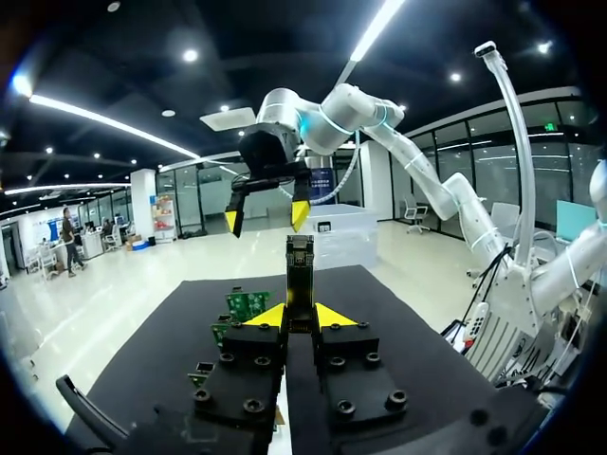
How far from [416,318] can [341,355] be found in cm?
40.5

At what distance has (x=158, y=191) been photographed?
16.409 ft

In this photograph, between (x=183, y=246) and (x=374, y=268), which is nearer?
(x=374, y=268)

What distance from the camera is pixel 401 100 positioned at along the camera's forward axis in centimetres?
276.0

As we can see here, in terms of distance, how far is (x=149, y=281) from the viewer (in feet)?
7.726

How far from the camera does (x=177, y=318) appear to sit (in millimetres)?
407

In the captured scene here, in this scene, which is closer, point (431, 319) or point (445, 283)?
point (431, 319)

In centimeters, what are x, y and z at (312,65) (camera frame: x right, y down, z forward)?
(8.8, -215.3, 194.6)

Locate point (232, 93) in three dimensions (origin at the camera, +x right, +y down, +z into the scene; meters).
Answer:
(-1.121, -2.116, 2.389)

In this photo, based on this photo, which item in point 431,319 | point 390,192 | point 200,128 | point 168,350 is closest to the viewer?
point 168,350

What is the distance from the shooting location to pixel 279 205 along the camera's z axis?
540.0 cm

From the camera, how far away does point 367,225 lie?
7.821 feet

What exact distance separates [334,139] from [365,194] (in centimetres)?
527.4

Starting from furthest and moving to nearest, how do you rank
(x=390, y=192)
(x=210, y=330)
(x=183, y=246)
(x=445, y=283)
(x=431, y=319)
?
(x=390, y=192), (x=183, y=246), (x=445, y=283), (x=431, y=319), (x=210, y=330)

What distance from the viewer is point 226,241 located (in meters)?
4.656

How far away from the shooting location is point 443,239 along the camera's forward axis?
11.744 feet

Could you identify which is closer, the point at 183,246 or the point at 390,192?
the point at 183,246

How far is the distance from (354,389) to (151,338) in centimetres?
49.9

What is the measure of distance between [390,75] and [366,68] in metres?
0.403

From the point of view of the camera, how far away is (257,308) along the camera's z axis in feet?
0.863

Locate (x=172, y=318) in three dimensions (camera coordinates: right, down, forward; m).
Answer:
(-0.357, 0.233, 0.409)

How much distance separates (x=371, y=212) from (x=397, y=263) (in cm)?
90.3

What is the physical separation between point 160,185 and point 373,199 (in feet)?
21.142
